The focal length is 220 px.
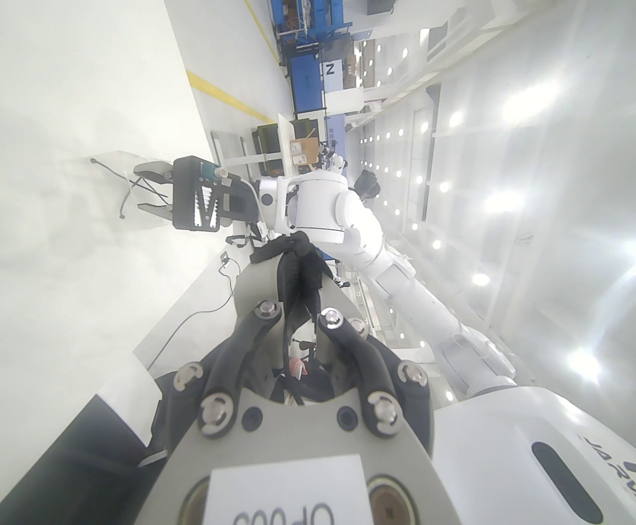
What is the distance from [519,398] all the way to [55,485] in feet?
2.848

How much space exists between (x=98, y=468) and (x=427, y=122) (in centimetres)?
683.4

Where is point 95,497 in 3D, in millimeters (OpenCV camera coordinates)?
(-438, 493, 460)

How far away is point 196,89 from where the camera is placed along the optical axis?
1.607 metres

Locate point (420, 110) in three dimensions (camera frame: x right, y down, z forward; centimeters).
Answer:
(272.5, -357.3, 528.7)

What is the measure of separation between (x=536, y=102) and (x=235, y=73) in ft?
14.428

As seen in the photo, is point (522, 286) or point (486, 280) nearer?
point (522, 286)

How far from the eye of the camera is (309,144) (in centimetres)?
207.6

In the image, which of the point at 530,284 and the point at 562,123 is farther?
the point at 530,284

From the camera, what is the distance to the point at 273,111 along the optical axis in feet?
12.169

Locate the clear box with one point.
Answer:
[113,163]

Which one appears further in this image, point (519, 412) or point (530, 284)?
point (530, 284)

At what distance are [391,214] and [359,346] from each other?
6926 mm

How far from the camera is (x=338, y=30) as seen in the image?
14.019 ft

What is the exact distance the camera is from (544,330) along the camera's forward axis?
3687 millimetres

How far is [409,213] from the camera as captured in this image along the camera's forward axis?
6.033 metres

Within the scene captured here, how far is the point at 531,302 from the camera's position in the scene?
12.377ft

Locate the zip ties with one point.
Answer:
(129, 187)

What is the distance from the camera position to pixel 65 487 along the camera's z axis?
443mm
